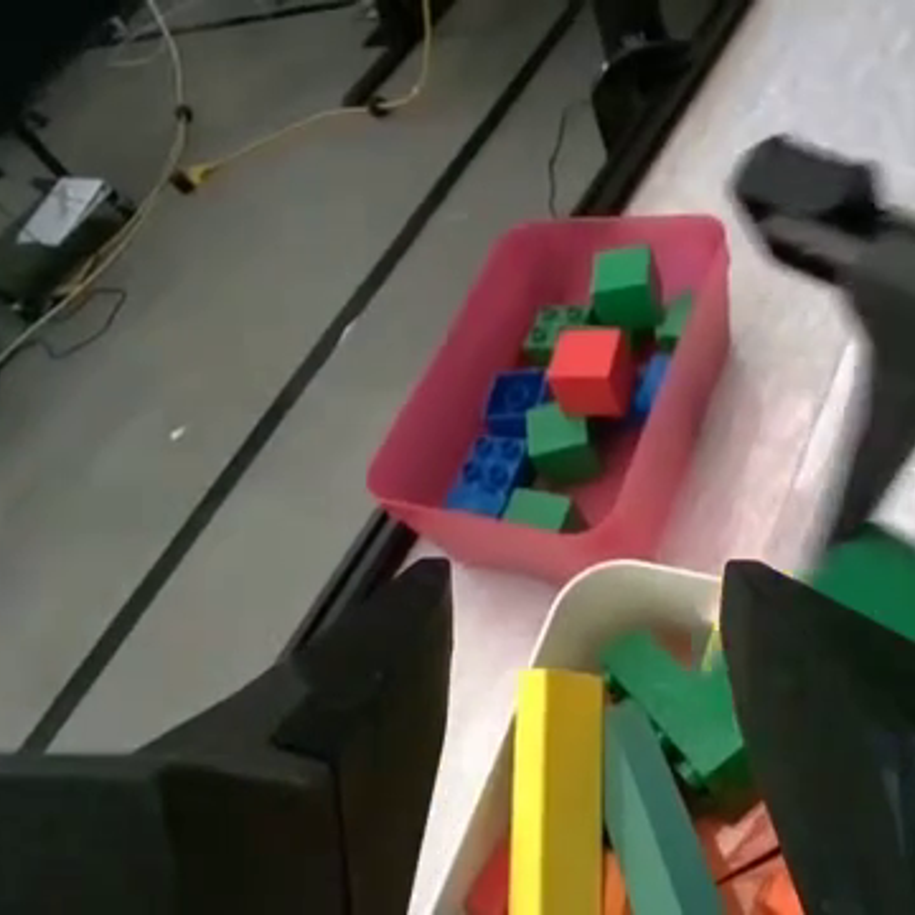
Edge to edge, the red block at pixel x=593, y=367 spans 4 centimeters.
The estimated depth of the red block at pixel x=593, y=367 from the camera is 38 centimeters.
